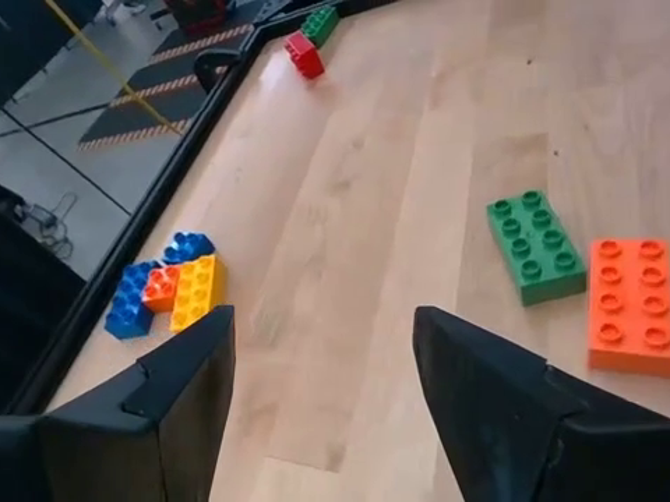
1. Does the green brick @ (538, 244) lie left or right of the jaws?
right
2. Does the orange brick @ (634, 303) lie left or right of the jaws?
right
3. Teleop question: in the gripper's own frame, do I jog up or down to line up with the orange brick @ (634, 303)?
down
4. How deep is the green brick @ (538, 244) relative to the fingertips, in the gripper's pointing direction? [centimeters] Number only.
13.5
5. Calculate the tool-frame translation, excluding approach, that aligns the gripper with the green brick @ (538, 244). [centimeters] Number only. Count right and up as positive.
(12.7, -2.2)
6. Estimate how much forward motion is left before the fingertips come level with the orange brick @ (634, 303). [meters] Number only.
0.088
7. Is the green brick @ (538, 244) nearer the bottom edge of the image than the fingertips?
no
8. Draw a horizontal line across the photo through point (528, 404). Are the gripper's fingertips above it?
yes
